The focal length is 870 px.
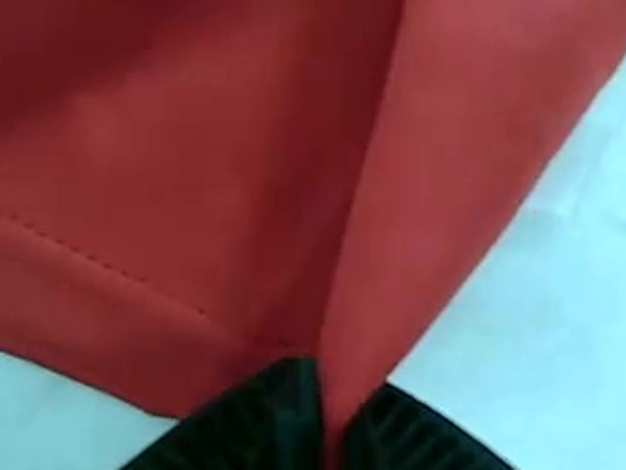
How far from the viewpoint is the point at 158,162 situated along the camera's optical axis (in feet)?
0.446

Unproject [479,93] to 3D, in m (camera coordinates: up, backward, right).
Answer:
(0.020, -0.121, 0.023)

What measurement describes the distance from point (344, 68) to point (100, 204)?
1.73 inches

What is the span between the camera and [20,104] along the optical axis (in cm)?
13.6

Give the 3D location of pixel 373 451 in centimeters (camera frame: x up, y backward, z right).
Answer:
(-2.8, -11.2, 0.8)

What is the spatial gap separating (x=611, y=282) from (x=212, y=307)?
0.064 m

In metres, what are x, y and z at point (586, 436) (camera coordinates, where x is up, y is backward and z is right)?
(-0.034, -0.142, 0.046)

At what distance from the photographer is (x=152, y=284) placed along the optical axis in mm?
142

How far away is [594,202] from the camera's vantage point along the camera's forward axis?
0.128 metres

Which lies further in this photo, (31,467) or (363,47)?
(31,467)

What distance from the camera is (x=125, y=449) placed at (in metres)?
0.153

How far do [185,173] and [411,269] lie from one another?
0.125ft

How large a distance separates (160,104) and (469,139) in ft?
0.154

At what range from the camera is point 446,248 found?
12.8cm

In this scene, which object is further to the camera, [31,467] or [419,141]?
[31,467]

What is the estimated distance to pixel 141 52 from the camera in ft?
0.432

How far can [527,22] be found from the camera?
0.387 ft

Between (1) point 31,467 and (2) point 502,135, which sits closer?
(2) point 502,135

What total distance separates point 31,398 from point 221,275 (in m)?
0.041

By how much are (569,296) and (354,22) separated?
0.054 m

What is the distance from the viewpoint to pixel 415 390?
0.467ft
